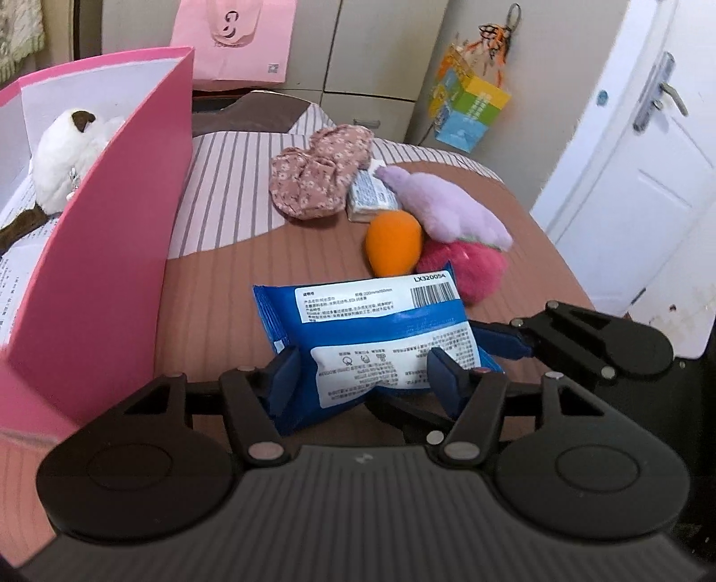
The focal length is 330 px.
Q: depth of the spot at pixel (142, 215)
(Unit: inches)
A: 5.2 in
Q: How far is the orange ball seen at (394, 244) from me, looking through this camera in inches?
A: 8.4 in
Q: ok so the small tissue pack seen at (369, 197) and the spot at pixel (612, 86), which one is further away from the camera in this shot
A: The spot at pixel (612, 86)
Q: The blue wipes pack seen at (372, 323) or the purple plush seen at (448, 211), which one's closer?
A: The blue wipes pack
Q: What's the straight distance from the pink box seen at (103, 251) over to the colourful bag seen at (470, 108) in inches?
A: 30.3 in
